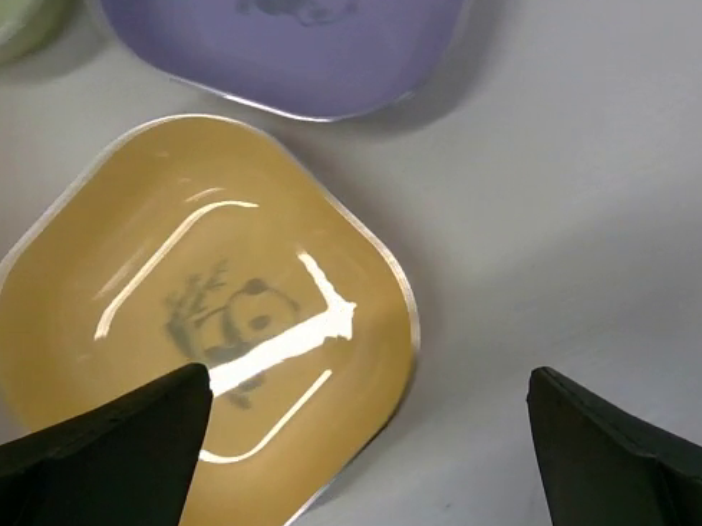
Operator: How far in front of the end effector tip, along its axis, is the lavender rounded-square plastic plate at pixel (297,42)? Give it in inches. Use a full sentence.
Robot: Looking down the gripper's axis, the fingertips are behind the lavender rounded-square plastic plate at pixel (297,42) by 6.0 inches.
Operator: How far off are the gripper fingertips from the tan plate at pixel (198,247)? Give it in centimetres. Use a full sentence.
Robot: Measured at the fingertips, my distance to the tan plate at pixel (198,247) is 12.0 centimetres.
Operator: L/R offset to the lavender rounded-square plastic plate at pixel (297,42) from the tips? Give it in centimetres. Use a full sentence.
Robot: Measured sideways from the fingers, the position of the lavender rounded-square plastic plate at pixel (297,42) is 3.3 centimetres to the left.
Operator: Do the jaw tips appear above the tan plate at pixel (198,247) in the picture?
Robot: No.
